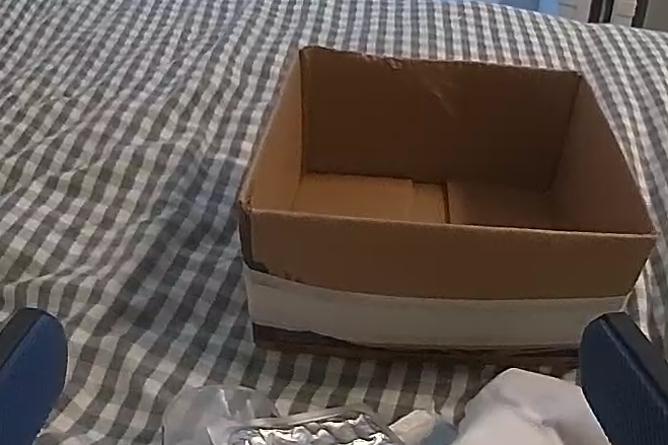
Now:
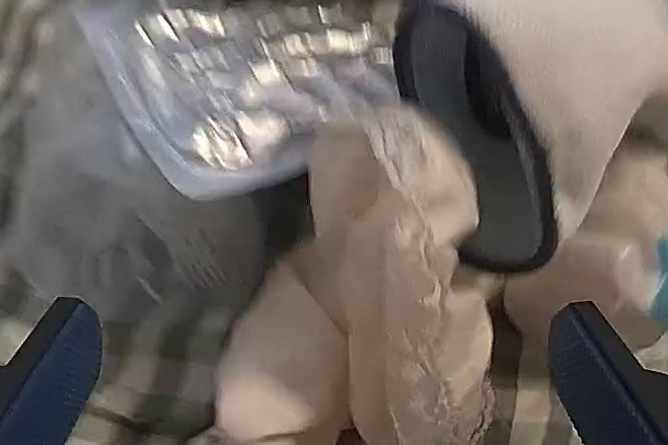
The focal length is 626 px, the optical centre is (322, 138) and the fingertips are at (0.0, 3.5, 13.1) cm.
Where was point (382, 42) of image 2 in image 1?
out of view
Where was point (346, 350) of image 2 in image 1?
out of view
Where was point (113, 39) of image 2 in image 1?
out of view
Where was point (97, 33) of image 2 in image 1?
[221, 444]
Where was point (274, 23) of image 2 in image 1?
[324, 437]
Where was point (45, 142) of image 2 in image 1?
out of view
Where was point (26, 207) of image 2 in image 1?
out of view
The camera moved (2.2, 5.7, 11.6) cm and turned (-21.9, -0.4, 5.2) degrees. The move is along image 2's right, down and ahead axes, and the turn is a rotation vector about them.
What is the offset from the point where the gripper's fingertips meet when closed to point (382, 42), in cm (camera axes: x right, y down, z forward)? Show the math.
Match in image 1: out of view, so can't triangulate
Estimated depth ≈ 17.5 cm
Right of the camera = (x − centre x) × depth ÷ focal length = (382 − 322) × 17.5 ÷ 626 = 1.7 cm
Down from the camera = (y − centre y) × depth ÷ focal length = (42 − 138) × 17.5 ÷ 626 = -2.7 cm
Offset = (right, down, depth) − fingertips = (1.7, -2.7, 17.5) − (0.0, 3.5, 13.1) = (1.7, -6.2, 4.4) cm
Would the fingertips close on that exact spot? no
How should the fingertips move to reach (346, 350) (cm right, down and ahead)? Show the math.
Match in image 1: out of view, so can't triangulate
Estimated depth ≈ 11.7 cm
Right of the camera = (x − centre x) × depth ÷ focal length = (346 − 322) × 11.7 ÷ 626 = 0.4 cm
Down from the camera = (y − centre y) × depth ÷ focal length = (350 − 138) × 11.7 ÷ 626 = 4.0 cm
Offset = (right, down, depth) − fingertips = (0.4, 4.0, 11.7) − (0.0, 3.5, 13.1) = (0.4, 0.5, -1.4) cm
Would the fingertips close on that exact spot? yes
